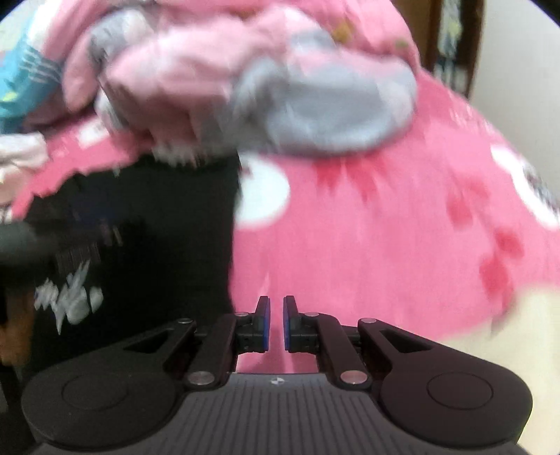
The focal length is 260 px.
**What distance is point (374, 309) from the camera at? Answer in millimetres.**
210 mm.

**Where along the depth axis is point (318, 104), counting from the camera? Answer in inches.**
11.1 in.

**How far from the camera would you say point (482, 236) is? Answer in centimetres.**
23.8 cm.

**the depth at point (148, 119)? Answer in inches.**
11.6 in.

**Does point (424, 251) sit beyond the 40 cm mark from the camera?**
No.

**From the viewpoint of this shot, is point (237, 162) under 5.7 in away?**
No.

